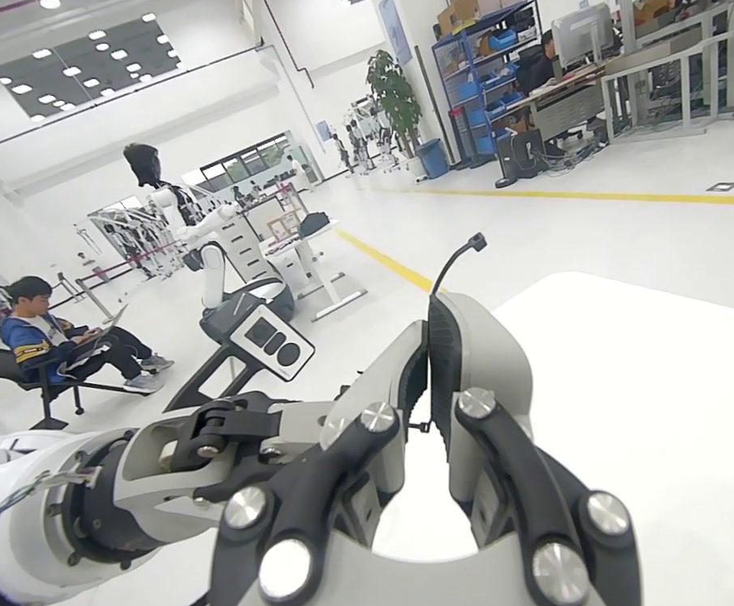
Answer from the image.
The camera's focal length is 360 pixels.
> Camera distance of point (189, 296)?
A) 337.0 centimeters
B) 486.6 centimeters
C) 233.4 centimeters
B
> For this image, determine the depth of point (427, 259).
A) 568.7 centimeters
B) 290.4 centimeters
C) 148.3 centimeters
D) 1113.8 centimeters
B
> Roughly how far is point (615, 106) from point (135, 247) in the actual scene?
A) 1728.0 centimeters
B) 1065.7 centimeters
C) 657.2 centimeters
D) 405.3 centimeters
C
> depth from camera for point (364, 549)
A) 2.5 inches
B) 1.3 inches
A
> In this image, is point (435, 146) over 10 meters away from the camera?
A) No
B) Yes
A
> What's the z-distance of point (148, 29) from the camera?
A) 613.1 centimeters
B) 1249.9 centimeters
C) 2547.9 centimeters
A
